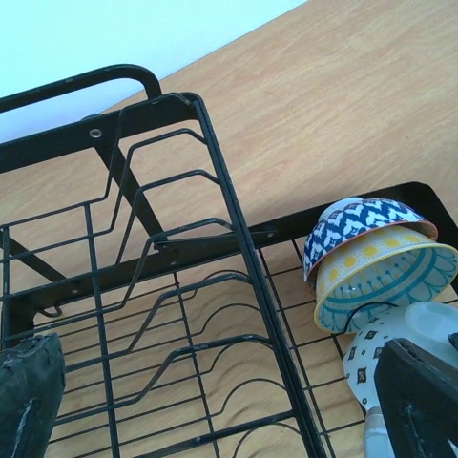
<question>gripper to the blue patterned bowl @ 352,217: go left or go right? Reply in plain English.</question>
<answer>From what I can see, right.</answer>
<question>Along the line the hand is pointing, how far ahead of the fingertips does the yellow-dotted bowl @ 393,264 lie? Reply in plain English.</question>
<answer>22.6 centimeters forward.</answer>
<question>If the gripper moves 39 centimeters in the direction it points, is it still short of the blue patterned bowl @ 352,217, or not? (yes/no)</question>
<answer>no</answer>
